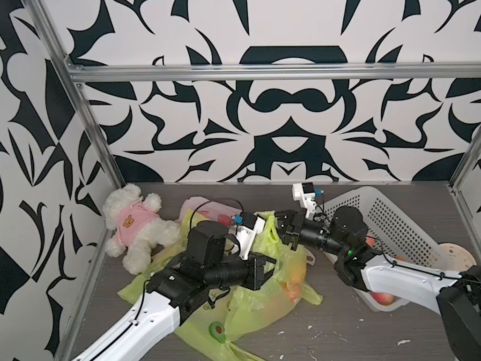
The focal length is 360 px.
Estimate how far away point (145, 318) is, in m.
0.507
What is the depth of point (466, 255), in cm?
101.4
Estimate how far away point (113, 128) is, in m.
1.089
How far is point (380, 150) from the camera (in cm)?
117.6
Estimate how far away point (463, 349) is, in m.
0.508
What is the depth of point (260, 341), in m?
0.890
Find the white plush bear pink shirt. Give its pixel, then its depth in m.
(137, 222), 1.004 m
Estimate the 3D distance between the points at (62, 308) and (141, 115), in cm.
58.7
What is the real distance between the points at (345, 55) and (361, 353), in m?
0.761
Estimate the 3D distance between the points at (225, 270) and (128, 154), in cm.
72.7
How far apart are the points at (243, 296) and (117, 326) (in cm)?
29.5
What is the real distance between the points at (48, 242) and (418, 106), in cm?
108.3
